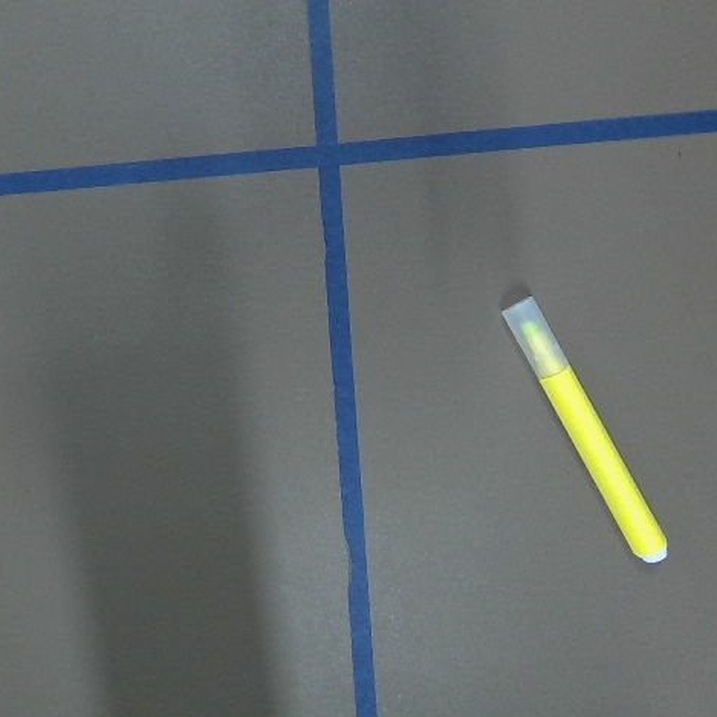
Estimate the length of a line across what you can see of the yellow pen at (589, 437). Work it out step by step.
Real size ~ 13.5 cm
Opposite edges: (516, 304), (658, 561)
Apparent size = sqrt((658 - 516)**2 + (561 - 304)**2) = 294 px
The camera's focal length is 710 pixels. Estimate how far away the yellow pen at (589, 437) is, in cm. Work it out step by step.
Depth = focal length * real size / apparent size = 710 * 13.5 / 294 = 32.6 cm
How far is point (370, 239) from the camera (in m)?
0.332
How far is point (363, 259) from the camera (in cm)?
33.3
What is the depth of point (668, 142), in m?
0.323
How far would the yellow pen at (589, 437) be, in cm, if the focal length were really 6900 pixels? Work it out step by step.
Depth = focal length * real size / apparent size = 6900 * 13.5 / 294 = 316.8 cm
